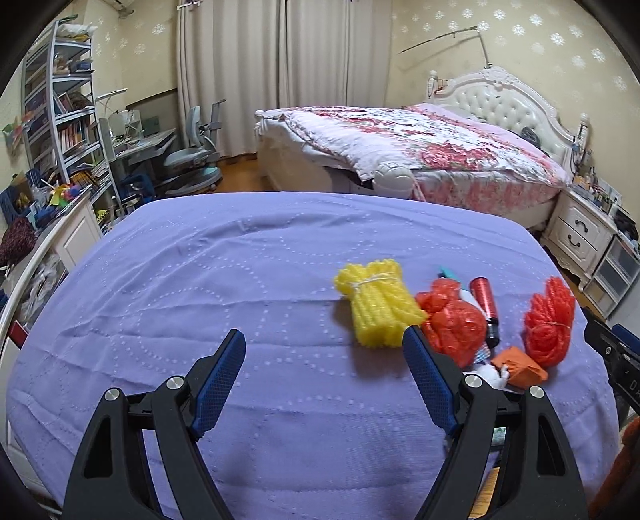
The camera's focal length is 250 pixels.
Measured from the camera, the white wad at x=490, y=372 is one hundred eighteen millimetres away.
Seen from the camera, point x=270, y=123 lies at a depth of one thousand three hundred fifty-three millimetres.
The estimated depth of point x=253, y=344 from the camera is one hundred eighty-two millimetres.
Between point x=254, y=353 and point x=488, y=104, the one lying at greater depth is point x=488, y=104.
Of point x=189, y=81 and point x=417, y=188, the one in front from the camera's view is point x=417, y=188.
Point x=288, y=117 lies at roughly one thousand one hundred thirty millimetres from the camera.
